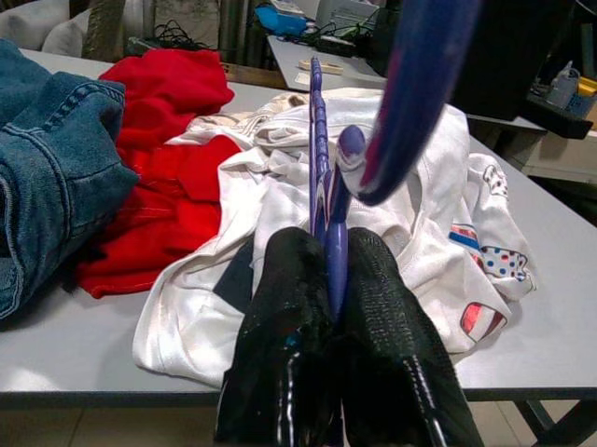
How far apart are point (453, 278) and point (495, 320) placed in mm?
45

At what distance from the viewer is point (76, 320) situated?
239 millimetres

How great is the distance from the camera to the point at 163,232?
26.7 cm

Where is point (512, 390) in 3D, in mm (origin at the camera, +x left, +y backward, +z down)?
(-155, -271, 123)

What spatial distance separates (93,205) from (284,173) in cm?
13.9

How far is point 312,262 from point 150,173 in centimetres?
26.3

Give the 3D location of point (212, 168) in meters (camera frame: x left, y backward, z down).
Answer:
(0.071, -0.308, -0.043)

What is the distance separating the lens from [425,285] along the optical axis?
262 mm

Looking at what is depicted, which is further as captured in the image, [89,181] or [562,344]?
[562,344]

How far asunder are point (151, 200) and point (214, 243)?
64 millimetres

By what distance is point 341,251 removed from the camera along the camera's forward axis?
77 mm

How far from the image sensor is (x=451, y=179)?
0.304 m

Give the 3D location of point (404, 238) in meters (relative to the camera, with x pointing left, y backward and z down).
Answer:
(-0.075, -0.265, 0.013)

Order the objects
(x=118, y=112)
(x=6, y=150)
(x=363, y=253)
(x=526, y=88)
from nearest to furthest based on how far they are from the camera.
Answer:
(x=363, y=253), (x=6, y=150), (x=118, y=112), (x=526, y=88)

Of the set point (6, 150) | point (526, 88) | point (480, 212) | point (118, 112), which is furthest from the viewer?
point (526, 88)

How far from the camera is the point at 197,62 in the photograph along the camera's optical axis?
1.691 feet

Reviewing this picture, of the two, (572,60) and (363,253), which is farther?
(572,60)

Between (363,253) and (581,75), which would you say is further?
(581,75)

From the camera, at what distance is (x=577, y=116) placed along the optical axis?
1.005 metres

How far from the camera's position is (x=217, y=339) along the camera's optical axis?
22.9 centimetres

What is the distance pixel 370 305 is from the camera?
6.4 centimetres

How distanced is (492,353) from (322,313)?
0.944 feet

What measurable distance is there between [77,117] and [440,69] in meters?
0.241
